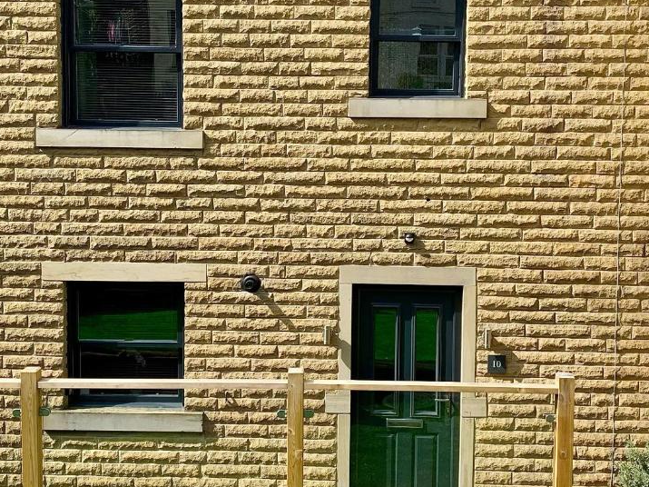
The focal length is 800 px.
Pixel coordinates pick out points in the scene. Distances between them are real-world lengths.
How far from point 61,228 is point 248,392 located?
2.25 m

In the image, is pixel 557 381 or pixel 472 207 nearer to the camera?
pixel 557 381

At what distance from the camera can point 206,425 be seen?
7.38 meters

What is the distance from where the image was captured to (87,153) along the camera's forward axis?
23.8ft

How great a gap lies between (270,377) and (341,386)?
5.51ft

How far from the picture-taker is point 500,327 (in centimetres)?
727

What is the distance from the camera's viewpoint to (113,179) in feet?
23.9

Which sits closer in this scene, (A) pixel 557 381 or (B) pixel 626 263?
(A) pixel 557 381

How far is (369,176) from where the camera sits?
7170 mm

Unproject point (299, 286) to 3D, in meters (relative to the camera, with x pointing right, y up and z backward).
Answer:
(-0.23, -0.39, -7.31)

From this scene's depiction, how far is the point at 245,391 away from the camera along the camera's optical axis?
23.5 ft

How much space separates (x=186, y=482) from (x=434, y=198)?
3.18 metres

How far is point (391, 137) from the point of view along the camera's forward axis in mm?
7140

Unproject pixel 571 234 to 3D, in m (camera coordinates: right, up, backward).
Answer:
(2.21, 0.08, -7.15)

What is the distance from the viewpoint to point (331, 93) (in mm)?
7123

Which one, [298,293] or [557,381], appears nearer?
[557,381]

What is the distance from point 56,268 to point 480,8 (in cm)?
446

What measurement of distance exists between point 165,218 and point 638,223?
4.25 meters

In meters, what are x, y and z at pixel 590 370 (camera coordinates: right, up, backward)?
(2.42, -1.15, -7.29)

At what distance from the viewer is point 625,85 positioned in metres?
7.01

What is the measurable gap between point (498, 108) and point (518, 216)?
981 millimetres
